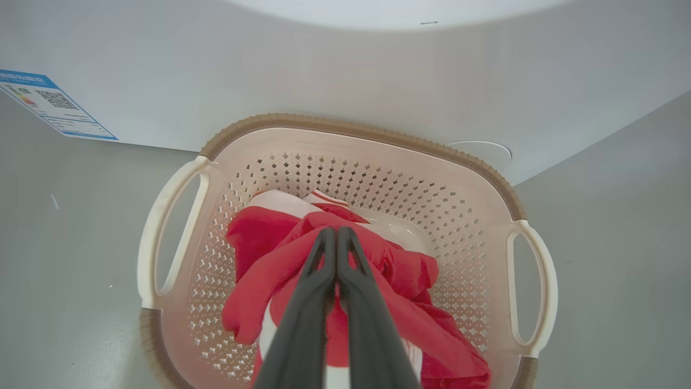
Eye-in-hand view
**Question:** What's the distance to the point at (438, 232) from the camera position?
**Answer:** 29.5 cm

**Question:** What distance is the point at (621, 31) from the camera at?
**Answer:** 15.3 cm

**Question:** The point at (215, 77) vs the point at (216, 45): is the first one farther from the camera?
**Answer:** yes

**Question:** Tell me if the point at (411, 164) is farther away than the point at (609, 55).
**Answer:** yes

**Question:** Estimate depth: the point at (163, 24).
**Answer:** 17.1 cm

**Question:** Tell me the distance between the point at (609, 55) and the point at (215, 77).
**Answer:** 29.4 cm

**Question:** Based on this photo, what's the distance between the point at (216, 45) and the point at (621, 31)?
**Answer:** 26.9 cm

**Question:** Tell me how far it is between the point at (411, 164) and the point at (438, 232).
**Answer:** 8.7 cm

